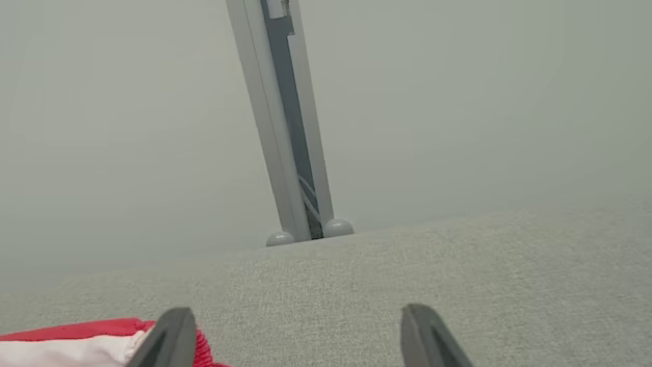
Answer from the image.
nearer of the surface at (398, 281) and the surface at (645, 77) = surface at (398, 281)
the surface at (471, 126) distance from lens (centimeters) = 63
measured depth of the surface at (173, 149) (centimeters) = 62
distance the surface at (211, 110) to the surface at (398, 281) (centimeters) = 40
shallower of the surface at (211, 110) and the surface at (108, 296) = surface at (108, 296)
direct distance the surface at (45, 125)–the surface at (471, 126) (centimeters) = 50
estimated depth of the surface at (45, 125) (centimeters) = 61
